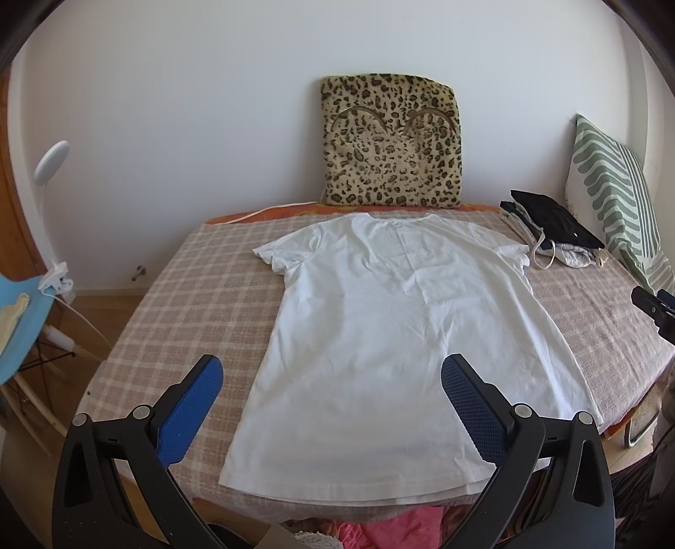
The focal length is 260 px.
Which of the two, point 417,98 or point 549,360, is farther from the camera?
point 417,98

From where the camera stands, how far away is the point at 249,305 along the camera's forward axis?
0.367 metres

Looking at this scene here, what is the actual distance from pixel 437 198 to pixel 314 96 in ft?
1.373

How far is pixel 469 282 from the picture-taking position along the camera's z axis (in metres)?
0.368

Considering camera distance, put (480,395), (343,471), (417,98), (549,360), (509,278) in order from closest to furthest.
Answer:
(480,395) < (343,471) < (549,360) < (509,278) < (417,98)

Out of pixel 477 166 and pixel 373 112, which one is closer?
pixel 373 112

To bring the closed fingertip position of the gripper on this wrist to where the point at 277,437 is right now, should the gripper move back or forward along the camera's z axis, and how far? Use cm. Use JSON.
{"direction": "forward", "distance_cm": 7.7}

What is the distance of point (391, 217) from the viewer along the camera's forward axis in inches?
22.36

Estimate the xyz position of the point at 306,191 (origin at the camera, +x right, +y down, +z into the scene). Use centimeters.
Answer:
(-7.4, -25.3, 71.3)

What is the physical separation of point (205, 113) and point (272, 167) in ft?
0.891

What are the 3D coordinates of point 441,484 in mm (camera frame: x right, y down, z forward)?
(94, 176, 158)

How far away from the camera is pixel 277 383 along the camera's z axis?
0.255 meters

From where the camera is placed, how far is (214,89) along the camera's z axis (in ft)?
1.728

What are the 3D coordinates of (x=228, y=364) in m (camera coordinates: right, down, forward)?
(-0.126, 0.102, 0.285)

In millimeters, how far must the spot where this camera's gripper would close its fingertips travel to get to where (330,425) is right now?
133

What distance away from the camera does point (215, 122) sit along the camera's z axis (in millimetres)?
586

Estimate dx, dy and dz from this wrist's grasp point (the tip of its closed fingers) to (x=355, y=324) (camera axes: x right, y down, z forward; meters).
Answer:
(0.028, 0.019, 0.185)

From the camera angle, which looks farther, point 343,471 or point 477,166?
point 477,166

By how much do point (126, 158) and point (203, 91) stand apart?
1.230 feet

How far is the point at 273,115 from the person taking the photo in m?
0.587

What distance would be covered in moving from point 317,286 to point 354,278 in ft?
0.187

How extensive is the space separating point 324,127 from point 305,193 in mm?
204

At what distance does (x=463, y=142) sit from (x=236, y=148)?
0.651 meters

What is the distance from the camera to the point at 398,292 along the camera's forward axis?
359 mm

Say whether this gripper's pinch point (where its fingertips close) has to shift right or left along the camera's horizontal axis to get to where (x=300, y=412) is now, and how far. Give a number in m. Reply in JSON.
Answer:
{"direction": "left", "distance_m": 0.031}

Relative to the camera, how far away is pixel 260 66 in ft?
1.633

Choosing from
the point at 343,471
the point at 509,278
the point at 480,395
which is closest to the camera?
the point at 480,395
